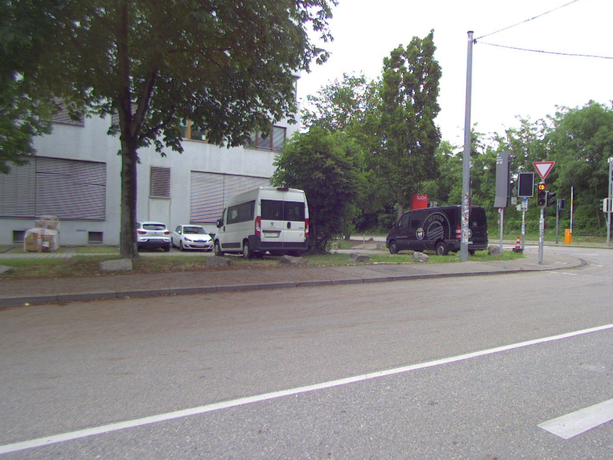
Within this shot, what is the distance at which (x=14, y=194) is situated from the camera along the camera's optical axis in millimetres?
24637

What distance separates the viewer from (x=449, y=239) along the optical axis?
1825 centimetres

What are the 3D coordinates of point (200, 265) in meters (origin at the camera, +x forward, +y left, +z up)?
(12.01, 2.98, -0.98)

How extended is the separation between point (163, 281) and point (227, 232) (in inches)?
265

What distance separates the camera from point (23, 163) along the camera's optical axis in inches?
976

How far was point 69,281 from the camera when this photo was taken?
9411mm

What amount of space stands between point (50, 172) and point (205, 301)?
21.9 metres

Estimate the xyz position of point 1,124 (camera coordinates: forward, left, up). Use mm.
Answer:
(19916, 13673, 4578)

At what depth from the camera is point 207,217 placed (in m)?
29.6

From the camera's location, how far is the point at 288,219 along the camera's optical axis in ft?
48.1

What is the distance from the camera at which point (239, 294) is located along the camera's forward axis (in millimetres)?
8878

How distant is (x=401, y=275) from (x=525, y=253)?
1043 cm

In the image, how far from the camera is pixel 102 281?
31.1ft

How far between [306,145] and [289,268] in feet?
22.2

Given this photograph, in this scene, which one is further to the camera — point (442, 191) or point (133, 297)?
point (442, 191)

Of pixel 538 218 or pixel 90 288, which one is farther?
pixel 538 218

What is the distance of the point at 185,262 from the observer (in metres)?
12.4

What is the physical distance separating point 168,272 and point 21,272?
319cm

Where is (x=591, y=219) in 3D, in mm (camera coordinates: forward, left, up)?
(39091, -28008, 1028)

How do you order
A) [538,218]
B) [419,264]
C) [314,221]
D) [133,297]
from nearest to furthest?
[133,297] < [419,264] < [314,221] < [538,218]

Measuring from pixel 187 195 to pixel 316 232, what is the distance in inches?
528

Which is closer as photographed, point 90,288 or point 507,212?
point 90,288

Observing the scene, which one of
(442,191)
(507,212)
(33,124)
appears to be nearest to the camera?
(33,124)
